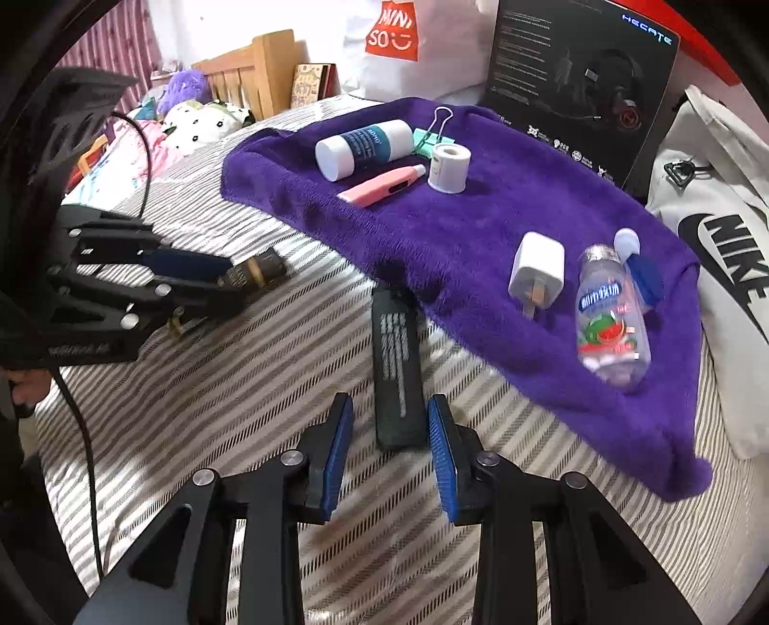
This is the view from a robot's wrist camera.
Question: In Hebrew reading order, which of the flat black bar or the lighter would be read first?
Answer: The flat black bar

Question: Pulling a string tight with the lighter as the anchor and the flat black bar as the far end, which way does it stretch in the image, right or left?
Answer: Right

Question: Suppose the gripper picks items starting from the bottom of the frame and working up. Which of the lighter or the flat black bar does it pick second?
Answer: The lighter

